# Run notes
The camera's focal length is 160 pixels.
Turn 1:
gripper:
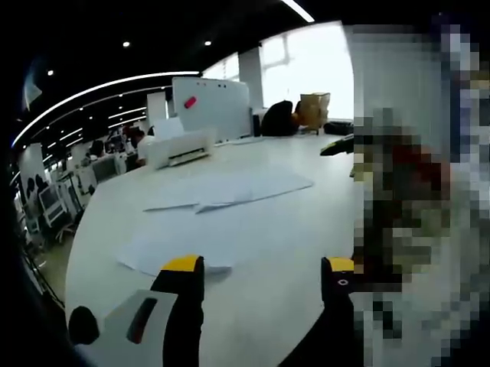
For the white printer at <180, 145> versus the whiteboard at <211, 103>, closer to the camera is the white printer.
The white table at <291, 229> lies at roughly 25.7 centimeters from the camera.
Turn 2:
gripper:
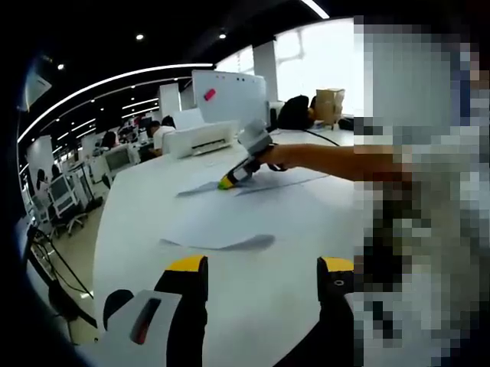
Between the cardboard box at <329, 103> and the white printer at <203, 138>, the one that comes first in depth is the white printer.
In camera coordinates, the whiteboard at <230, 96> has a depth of 127.6 centimeters.
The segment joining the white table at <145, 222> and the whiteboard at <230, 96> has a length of 131.5 centimeters.
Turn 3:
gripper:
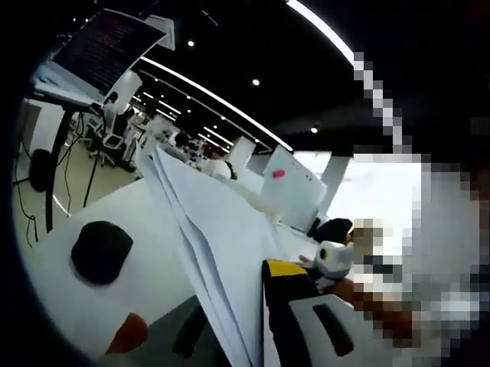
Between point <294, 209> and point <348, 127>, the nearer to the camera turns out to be point <294, 209>.
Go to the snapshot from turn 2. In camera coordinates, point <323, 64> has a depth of 191.5 centimeters.
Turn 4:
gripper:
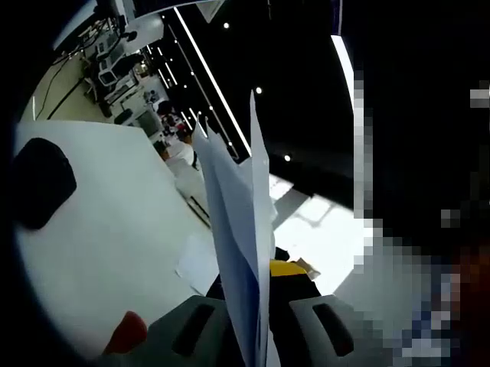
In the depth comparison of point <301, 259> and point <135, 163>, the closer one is point <135, 163>.
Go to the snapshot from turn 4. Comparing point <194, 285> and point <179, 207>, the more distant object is point <179, 207>.
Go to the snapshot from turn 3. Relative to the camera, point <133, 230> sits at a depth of 19.2 centimeters.
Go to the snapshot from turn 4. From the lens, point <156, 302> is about 11.0 centimeters away.
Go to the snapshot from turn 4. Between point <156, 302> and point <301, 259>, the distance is 189.2 centimeters.
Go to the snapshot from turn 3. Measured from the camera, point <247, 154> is 576.7 centimeters away.
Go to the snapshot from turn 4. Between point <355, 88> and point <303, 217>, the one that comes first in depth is point <355, 88>.
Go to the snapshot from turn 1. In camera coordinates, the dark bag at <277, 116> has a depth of 149.0 centimeters.
